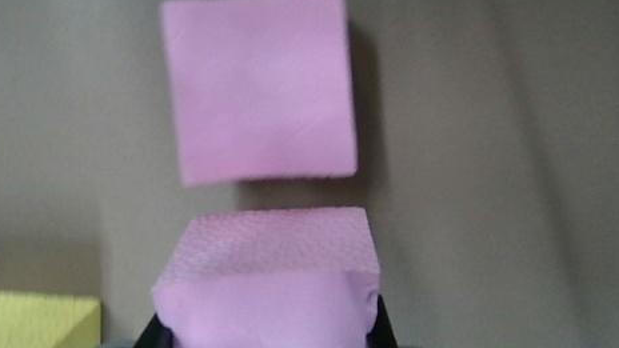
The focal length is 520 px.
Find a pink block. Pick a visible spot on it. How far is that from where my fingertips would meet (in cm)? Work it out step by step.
Where the fingertips would meet: at (274, 335), depth ≈ 16.4 cm
Pink block: at (256, 62), depth ≈ 17.1 cm
Forward = object depth − fingertip depth = 17.1 − 16.4 = 0.7 cm
Right of the fingertips ≈ -0.6 cm
Down from the fingertips ≈ -8.8 cm
Straight-line distance = √(forward² + right² + down²) = √(0.7² + (-0.6)² + (-8.8)²) = 8.8 cm
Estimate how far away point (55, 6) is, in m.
0.226
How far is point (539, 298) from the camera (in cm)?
23.9
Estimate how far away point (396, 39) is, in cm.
22.5
